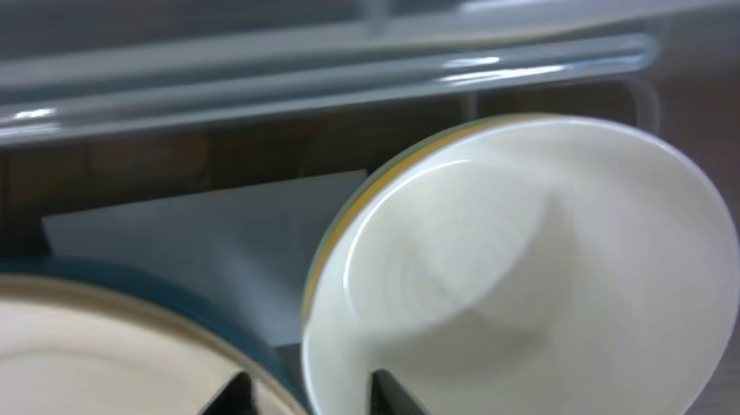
Operator: How much further along its pointing direction must the tool tip go to reach the level of the small bowl near [515, 266], in centimeters? Don't use digits.
Robot: Seven centimetres.
Operator: Looking down the gripper's axis, how far ahead of the tips is the large bowl near [48, 386], in centimeters? Don't use digits.
Robot: Five centimetres.
Operator: The small bowl near [515, 266] right of the gripper? True or false?
Robot: True.
